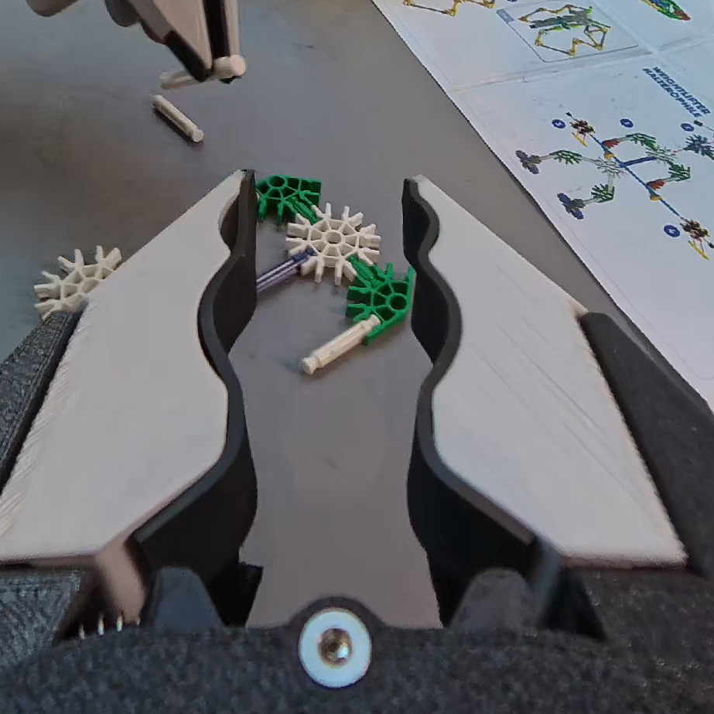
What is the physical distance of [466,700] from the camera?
0.180 ft

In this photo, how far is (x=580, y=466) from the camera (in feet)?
0.249

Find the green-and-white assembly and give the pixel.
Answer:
(336, 250)

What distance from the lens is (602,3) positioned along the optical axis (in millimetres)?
368

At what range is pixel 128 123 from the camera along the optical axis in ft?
0.878

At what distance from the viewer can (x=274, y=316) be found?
228 millimetres

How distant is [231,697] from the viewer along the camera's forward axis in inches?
2.13

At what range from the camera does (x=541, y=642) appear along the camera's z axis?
0.190 ft

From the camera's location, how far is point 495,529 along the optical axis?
7.1 centimetres
